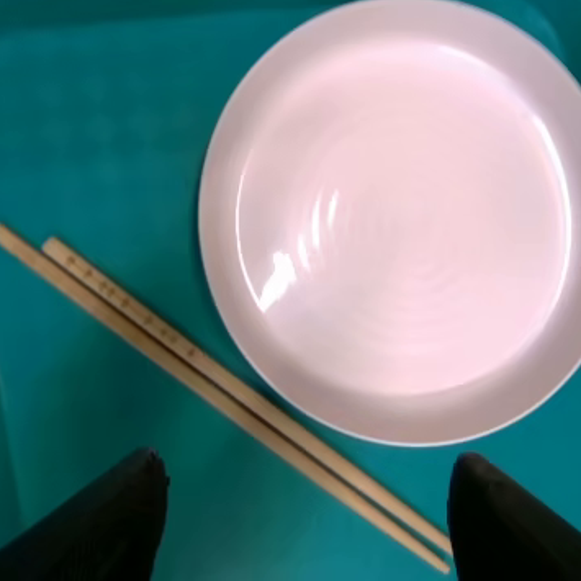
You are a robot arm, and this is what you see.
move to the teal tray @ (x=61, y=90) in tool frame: left: 10.0 cm, up: 5.0 cm and forward: 15.7 cm
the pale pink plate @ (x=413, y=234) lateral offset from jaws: right: 4.7 cm
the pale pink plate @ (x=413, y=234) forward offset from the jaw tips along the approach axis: 15.1 cm
